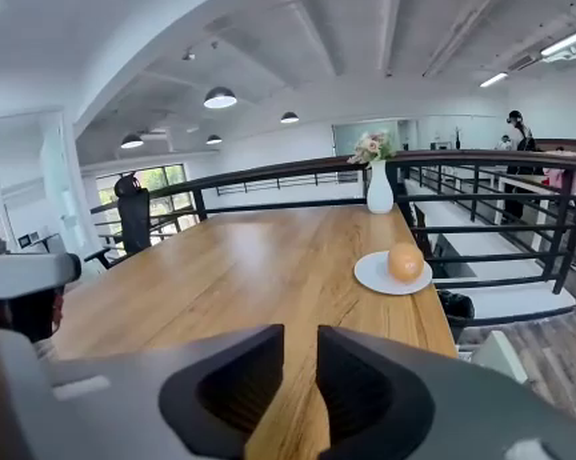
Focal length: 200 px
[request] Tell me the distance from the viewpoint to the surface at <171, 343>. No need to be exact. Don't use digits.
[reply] Twenty-nine centimetres.
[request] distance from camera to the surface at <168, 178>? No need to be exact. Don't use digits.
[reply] Six hundred fourteen centimetres.
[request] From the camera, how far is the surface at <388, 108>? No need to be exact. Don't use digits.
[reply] Five hundred centimetres.
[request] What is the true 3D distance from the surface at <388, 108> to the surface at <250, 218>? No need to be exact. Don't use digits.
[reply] Six hundred twenty centimetres.
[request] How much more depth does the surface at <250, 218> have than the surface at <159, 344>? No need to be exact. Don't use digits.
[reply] Seventy-one centimetres.
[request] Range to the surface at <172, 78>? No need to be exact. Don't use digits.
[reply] Three hundred sixty-four centimetres.
